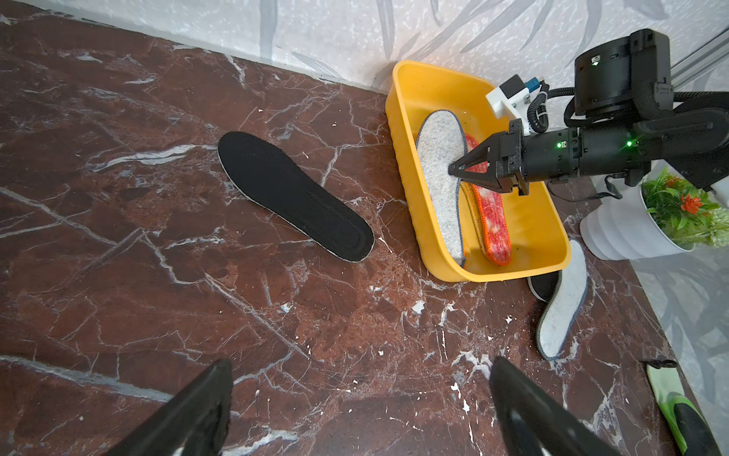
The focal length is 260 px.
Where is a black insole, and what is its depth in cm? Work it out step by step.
Pixel: (262, 170)
Endpoints: (221, 138), (364, 257)
Size in pixels = sqrt((364 - 221)^2 + (257 - 138)^2) = 186 px
True size: about 23.6 cm
Depth = focal length * true size / size in pixels = 260 * 23.6 / 186 = 33.0 cm
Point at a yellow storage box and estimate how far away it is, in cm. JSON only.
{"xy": [429, 87], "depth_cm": 47.3}
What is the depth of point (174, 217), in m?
0.28
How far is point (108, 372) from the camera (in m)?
0.22
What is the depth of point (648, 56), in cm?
24.1
